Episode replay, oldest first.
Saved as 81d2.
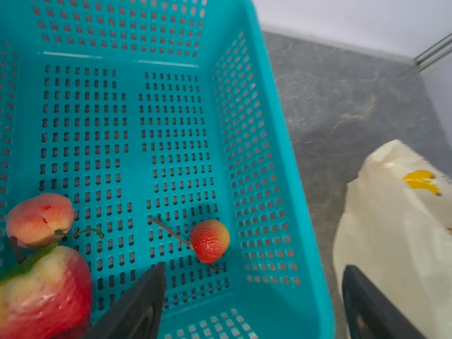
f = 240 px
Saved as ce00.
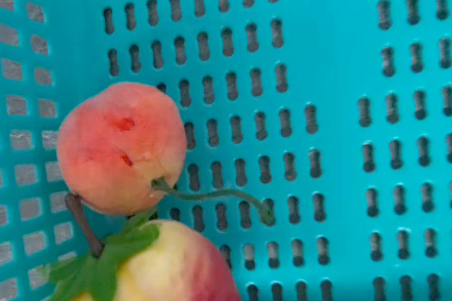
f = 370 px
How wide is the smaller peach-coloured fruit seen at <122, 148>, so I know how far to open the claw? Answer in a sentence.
I'd put it at 0.040 m.
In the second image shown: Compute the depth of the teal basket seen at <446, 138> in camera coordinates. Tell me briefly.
Approximately 0.127 m.
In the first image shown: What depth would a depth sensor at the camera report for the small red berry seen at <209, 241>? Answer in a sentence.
It's roughly 0.231 m from the lens.
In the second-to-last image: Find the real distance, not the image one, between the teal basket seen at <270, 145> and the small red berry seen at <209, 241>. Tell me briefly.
Somewhere around 0.107 m.
